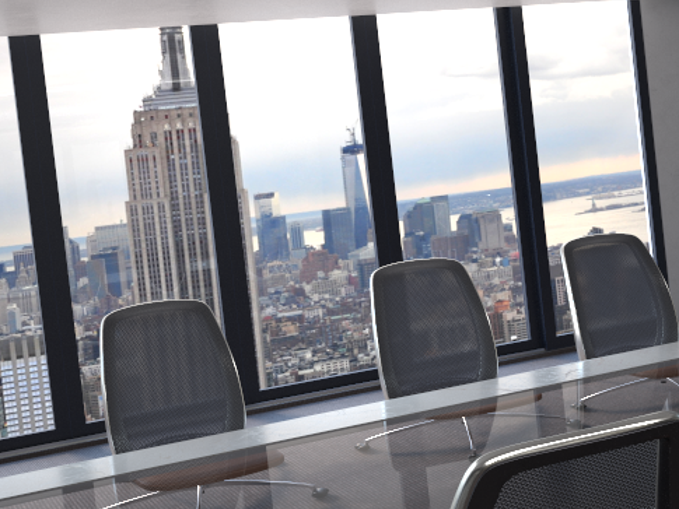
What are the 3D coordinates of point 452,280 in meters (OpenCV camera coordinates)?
(0.45, 0.10, 4.91)

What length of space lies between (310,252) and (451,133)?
53.9 inches

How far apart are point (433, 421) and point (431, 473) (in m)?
0.62

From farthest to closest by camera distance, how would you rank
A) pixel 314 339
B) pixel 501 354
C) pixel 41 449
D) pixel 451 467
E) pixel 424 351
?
1. pixel 501 354
2. pixel 314 339
3. pixel 41 449
4. pixel 424 351
5. pixel 451 467

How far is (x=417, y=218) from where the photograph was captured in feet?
28.6

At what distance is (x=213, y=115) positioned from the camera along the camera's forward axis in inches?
319

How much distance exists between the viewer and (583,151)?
30.1ft

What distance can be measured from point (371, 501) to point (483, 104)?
6.11m

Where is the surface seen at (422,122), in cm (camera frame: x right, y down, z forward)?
(58, -93, 871)

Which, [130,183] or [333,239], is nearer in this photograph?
[130,183]

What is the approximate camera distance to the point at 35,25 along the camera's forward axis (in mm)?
7047

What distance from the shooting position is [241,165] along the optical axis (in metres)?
8.21

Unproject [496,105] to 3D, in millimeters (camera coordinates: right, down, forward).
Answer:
(1138, -1082, 8941)

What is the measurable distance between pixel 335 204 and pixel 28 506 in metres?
5.19

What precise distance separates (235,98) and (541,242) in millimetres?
2505

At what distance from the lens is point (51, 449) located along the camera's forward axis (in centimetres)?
769

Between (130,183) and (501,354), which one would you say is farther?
(501,354)

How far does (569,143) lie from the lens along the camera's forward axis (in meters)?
9.13

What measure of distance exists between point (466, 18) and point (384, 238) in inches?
67.2

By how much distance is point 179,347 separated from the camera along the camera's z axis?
4379mm

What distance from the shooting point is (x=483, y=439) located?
11.9 feet

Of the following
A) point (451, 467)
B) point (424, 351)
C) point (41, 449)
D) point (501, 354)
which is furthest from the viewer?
point (501, 354)
